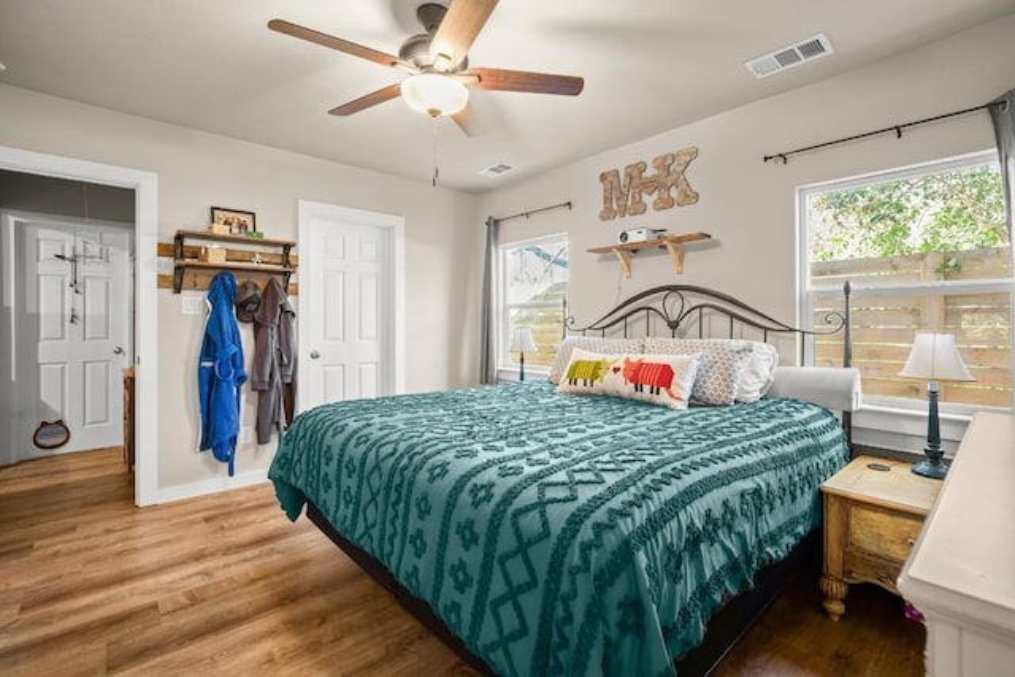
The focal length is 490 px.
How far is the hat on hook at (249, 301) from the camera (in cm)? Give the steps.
Endpoints: (251, 279), (245, 323)
Physical span ~ 32.0 cm
Span in pixels = sqrt((251 - 245)**2 + (323 - 279)**2) = 44 px
Distance from the camera = focal length * physical span / span in pixels = 490 * 32.0 / 44 = 356.4 cm
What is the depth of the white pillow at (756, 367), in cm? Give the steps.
Endpoints: (761, 341), (747, 402)
Physical span ~ 33.6 cm
Span in pixels = sqrt((761 - 747)**2 + (402 - 341)**2) = 63 px
Distance from the camera = focal length * physical span / span in pixels = 490 * 33.6 / 63 = 261.3 cm
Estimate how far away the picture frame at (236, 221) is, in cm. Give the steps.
Endpoints: (209, 217), (256, 224)
Physical span ~ 34.4 cm
Span in pixels = sqrt((256 - 209)**2 + (224 - 217)**2) = 48 px
Distance from the camera = focal length * physical span / span in pixels = 490 * 34.4 / 48 = 351.2 cm
